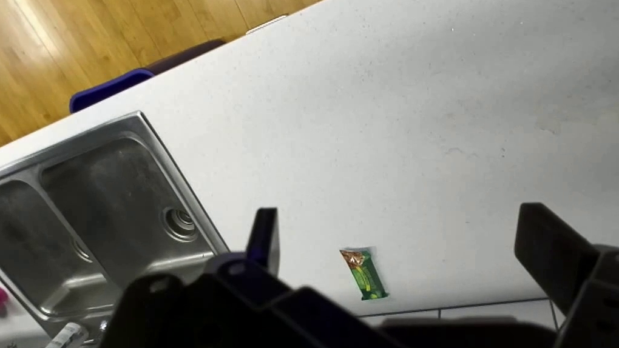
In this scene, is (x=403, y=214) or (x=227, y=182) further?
(x=227, y=182)

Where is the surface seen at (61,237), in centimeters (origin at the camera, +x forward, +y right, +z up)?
(118.2, -65.5, -16.8)

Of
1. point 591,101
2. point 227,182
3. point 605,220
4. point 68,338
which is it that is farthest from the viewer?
point 68,338

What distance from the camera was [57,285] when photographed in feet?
4.228

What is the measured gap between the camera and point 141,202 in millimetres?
1030

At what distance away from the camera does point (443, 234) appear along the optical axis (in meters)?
0.780

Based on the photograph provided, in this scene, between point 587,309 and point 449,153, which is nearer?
point 587,309

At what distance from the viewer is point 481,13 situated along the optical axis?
59.7 centimetres

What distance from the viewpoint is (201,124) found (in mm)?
816

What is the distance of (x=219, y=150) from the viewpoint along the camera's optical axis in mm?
832

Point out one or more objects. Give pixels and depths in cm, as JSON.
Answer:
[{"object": "small green packet", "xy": [365, 274], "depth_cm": 87.3}]

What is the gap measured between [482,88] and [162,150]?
0.588 meters

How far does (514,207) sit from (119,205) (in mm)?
848

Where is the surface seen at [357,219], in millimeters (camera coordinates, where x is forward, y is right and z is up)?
(816, 89, -84)

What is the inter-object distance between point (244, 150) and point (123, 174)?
0.343 metres

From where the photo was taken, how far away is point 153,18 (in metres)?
1.935

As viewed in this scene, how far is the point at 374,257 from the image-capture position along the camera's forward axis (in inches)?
33.40

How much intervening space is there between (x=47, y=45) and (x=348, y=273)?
202.1cm
